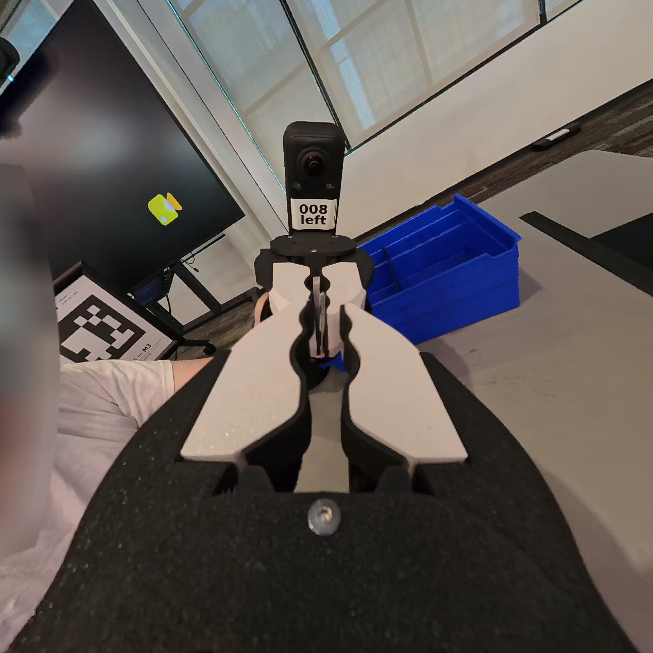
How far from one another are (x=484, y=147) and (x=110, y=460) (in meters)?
3.082

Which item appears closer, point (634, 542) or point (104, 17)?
point (634, 542)

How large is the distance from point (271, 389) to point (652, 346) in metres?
0.356

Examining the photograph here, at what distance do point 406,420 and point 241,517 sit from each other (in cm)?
4.3

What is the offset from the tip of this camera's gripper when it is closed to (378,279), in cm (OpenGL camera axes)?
(10.4, 8.3, -40.2)

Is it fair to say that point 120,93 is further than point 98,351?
Yes

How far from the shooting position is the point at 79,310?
0.672m

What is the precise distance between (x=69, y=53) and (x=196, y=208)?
0.711m

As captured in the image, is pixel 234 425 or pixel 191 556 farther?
pixel 234 425

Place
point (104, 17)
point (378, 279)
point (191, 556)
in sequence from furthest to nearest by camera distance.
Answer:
point (104, 17)
point (378, 279)
point (191, 556)

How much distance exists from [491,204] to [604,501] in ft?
1.815

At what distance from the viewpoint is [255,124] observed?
2394mm

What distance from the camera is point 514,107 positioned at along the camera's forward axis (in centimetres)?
218.0

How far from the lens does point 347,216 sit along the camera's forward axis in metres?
2.733

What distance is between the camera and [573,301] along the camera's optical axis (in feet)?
1.056

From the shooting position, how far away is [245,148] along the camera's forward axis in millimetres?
2450

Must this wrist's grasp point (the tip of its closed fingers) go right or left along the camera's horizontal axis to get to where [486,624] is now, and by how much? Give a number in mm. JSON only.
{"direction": "right", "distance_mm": 23}

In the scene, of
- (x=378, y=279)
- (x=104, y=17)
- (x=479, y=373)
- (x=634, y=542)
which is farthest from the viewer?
(x=104, y=17)

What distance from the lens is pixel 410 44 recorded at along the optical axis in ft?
6.722

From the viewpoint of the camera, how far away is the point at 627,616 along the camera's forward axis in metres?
0.161

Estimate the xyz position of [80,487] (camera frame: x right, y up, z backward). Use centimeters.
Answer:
(-31.2, -20.4, -34.7)

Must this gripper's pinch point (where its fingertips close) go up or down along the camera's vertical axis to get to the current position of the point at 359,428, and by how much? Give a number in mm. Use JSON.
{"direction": "down", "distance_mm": 36}

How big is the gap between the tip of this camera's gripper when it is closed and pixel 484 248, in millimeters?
369

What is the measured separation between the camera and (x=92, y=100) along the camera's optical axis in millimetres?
1240

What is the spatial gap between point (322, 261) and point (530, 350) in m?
0.260

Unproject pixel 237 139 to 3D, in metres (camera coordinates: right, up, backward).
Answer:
(-0.784, 1.644, -2.415)

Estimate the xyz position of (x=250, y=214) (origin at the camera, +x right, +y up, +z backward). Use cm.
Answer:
(-70.9, 104.6, -255.7)
